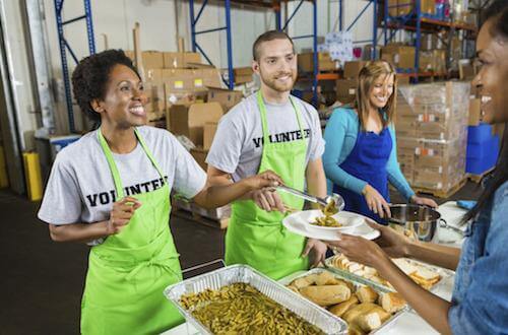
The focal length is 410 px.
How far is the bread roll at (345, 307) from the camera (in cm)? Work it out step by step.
Endpoints: (332, 313), (357, 298)
Physical size ≈ 9.6 cm
Size in pixels = √((357 − 332)² + (313 − 298)²) = 29 px
Distance = focal length × physical size / size in pixels = 410 × 9.6 / 29 = 135.7 cm
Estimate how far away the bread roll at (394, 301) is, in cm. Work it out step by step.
Endpoints: (379, 302), (406, 302)
Physical size ≈ 8.5 cm
Size in pixels = 406 − 379 = 27 px
Distance = focal length × physical size / size in pixels = 410 × 8.5 / 27 = 129.1 cm
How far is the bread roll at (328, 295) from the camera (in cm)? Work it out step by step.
Endpoints: (301, 294), (351, 292)
Physical size ≈ 16.8 cm
Size in pixels = √((351 − 301)² + (294 − 292)²) = 50 px
Distance = focal length × physical size / size in pixels = 410 × 16.8 / 50 = 137.8 cm
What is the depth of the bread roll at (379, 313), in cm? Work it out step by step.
Endpoints: (373, 306), (388, 318)
Physical size ≈ 6.0 cm
Size in pixels = √((388 − 373)² + (318 − 306)²) = 19 px
Distance = focal length × physical size / size in pixels = 410 × 6.0 / 19 = 129.5 cm
